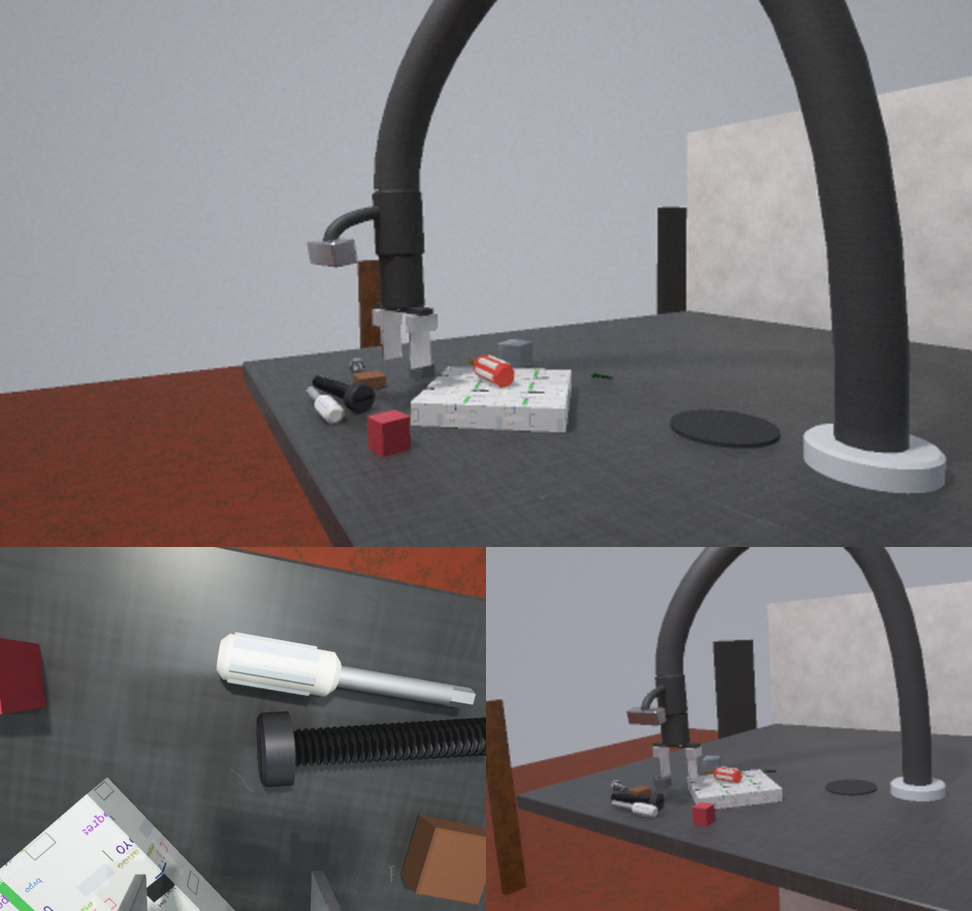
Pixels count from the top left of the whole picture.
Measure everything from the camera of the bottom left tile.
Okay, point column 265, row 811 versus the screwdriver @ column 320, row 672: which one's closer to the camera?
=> the screwdriver @ column 320, row 672
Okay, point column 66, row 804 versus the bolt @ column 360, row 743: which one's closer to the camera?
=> the bolt @ column 360, row 743
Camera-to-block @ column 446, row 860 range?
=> 15.2 centimeters
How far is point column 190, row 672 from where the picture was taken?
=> 15.2 centimeters
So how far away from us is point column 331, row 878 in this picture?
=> 16.9 centimeters
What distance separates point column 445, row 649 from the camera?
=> 15.3 centimeters
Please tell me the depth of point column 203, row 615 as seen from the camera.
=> 14.8 centimeters
